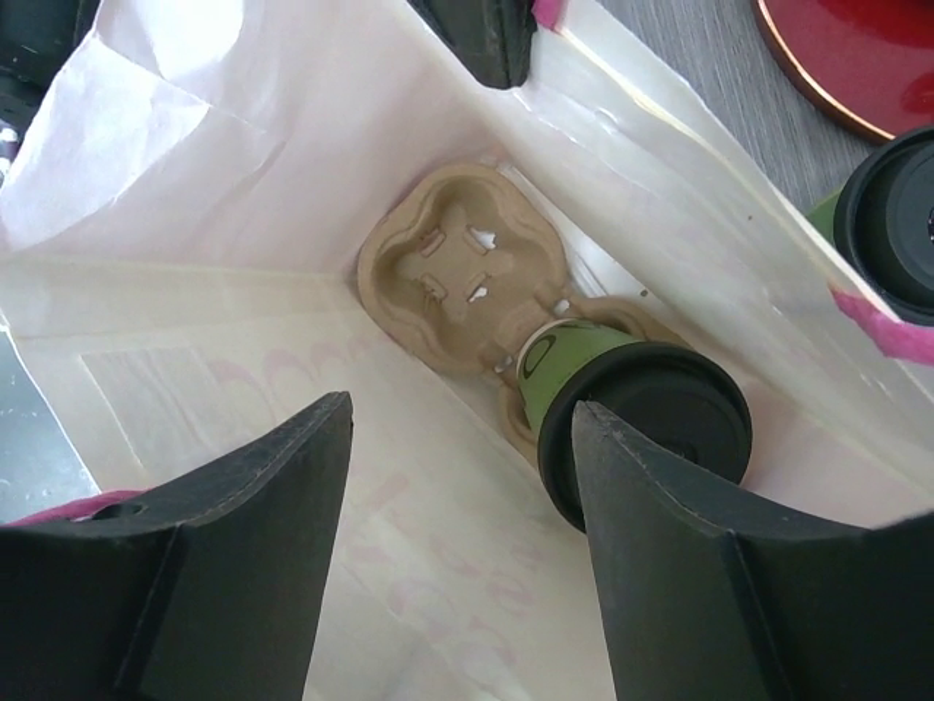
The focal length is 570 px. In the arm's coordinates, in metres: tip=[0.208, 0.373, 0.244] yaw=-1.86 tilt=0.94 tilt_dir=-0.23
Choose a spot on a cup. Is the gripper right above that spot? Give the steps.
Cup: at (663, 387)
Spot straight below the gripper: (490, 400)
Error right in the picture ≈ 0.071 m
Error up in the picture ≈ 0.008 m
Picture right, in the arm's axes = (cos(yaw), sin(yaw)) = (cos(-1.86), sin(-1.86)) = (-0.285, -0.958)
Picture up, in the arm's axes = (-sin(yaw), cos(yaw)) = (0.958, -0.285)
Move = error right × picture right + error up × picture up = 0.071 × (-0.285, -0.958) + 0.008 × (0.958, -0.285) = (-0.013, -0.070) m
New position = tip + move = (0.208, 0.373) + (-0.013, -0.070) = (0.195, 0.303) m
Distance to move = √((-0.013)² + (-0.070)²) = 0.071 m
Lined up (within 0.02 m)? 0.071 ≥ 0.02, so no
